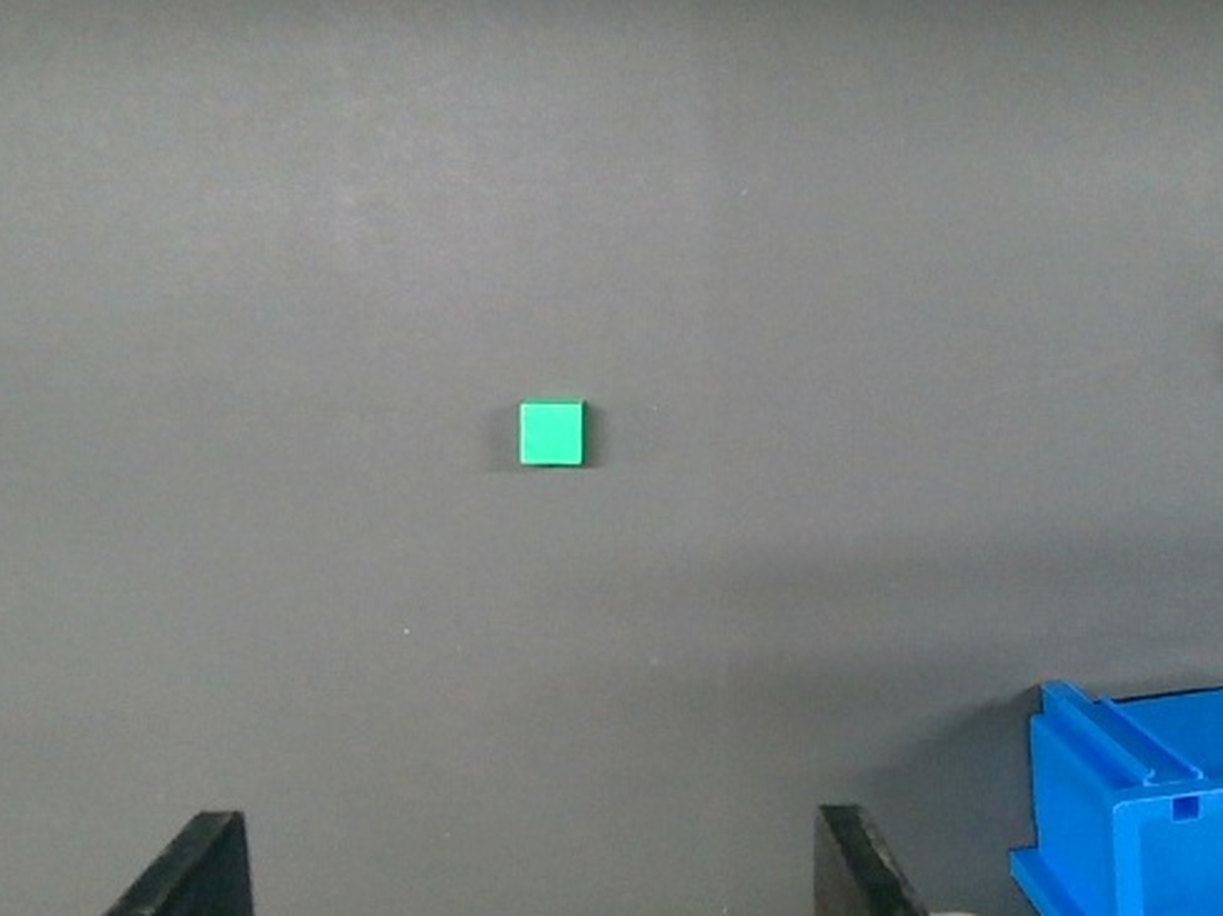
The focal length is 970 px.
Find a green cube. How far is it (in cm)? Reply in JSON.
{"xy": [547, 423], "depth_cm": 56.4}
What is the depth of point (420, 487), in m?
0.601
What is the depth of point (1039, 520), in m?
0.595
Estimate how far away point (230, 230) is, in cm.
57.3
